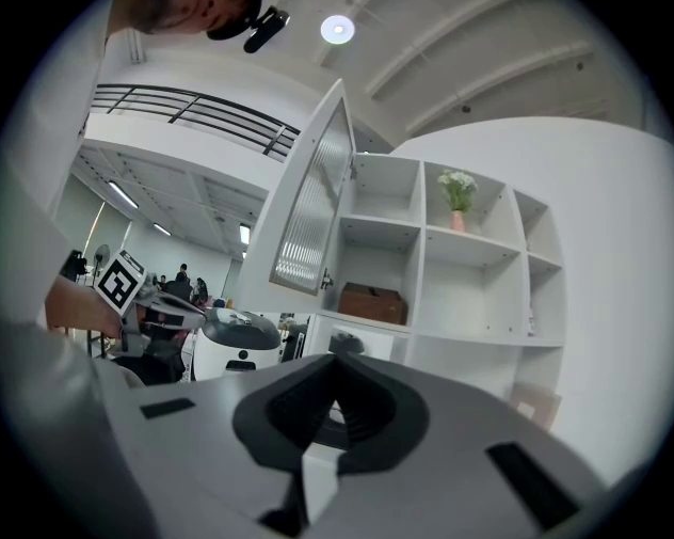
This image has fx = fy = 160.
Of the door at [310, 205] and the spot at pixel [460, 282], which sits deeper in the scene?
the spot at pixel [460, 282]

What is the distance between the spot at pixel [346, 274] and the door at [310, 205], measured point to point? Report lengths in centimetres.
41.3 cm

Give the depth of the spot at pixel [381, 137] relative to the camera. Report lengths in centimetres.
303.5 cm

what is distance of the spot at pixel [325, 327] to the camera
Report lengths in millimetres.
517 mm

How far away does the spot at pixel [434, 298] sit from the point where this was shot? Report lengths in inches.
24.4 in

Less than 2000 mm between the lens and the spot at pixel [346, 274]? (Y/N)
Y

